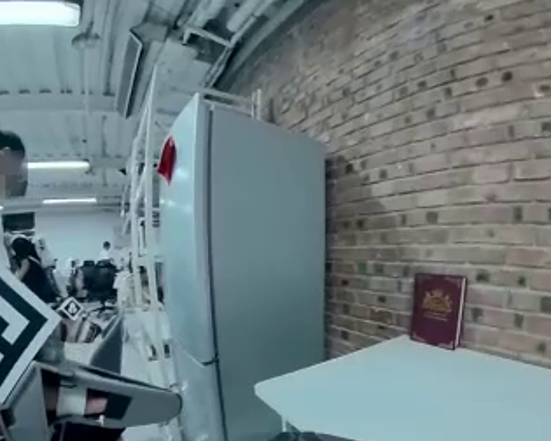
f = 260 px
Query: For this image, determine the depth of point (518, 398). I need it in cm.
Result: Depth: 31.9 centimetres.
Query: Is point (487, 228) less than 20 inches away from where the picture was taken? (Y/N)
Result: N.
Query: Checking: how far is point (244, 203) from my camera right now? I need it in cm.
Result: Maybe 91.1 centimetres.
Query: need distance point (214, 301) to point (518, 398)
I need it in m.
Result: I'd say 0.847 metres.
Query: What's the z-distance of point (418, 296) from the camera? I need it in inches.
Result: It's 29.2 inches away.
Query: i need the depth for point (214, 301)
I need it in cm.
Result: About 80.2 centimetres.
